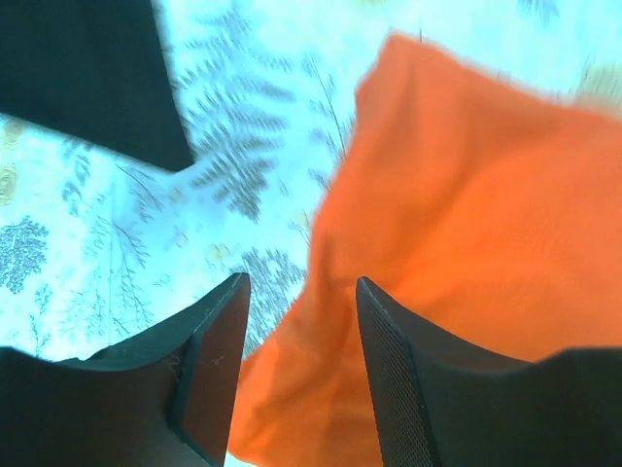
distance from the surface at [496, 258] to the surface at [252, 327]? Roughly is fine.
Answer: 0.14 meters
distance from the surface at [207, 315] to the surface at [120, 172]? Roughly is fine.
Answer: 0.21 meters
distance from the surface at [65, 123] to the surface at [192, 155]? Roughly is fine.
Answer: 0.05 meters
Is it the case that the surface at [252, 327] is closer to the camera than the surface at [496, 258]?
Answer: nope
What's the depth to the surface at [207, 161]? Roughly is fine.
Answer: 0.25 meters
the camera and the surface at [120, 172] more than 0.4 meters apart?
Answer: nope
